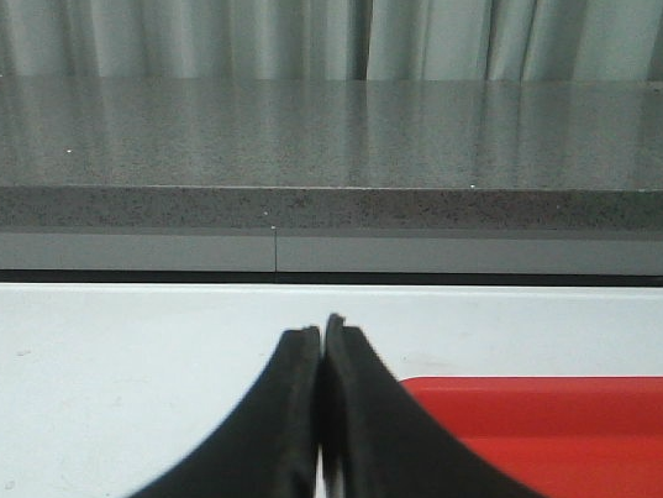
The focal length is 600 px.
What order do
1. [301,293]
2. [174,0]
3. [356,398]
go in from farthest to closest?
[174,0]
[301,293]
[356,398]

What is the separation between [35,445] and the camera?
0.38 m

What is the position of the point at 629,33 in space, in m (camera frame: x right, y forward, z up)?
(0.535, 1.096, 0.387)

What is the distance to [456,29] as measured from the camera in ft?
3.50

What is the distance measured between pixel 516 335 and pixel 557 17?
78.8 centimetres

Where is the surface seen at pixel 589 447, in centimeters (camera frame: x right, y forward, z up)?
(15.6, 37.8, -12.0)

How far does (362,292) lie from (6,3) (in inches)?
36.12

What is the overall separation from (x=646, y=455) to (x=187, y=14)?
971 millimetres

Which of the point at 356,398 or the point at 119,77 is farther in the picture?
the point at 119,77

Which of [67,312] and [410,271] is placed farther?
[410,271]

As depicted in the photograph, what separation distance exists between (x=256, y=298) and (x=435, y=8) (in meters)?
0.74

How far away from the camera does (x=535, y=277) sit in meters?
0.58

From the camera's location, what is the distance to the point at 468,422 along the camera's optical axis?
1.255ft

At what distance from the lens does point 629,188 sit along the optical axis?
0.54 meters

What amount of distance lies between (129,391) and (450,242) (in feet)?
1.00

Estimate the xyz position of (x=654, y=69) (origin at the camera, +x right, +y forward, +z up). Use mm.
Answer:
(597, 1127, 331)

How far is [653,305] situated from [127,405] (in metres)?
0.45

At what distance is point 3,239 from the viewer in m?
0.56

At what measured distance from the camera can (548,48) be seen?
109.4 centimetres

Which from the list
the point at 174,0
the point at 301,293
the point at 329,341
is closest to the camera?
the point at 329,341

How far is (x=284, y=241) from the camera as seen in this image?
22.23 inches

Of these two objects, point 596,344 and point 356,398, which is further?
point 596,344

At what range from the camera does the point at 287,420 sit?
0.282 feet
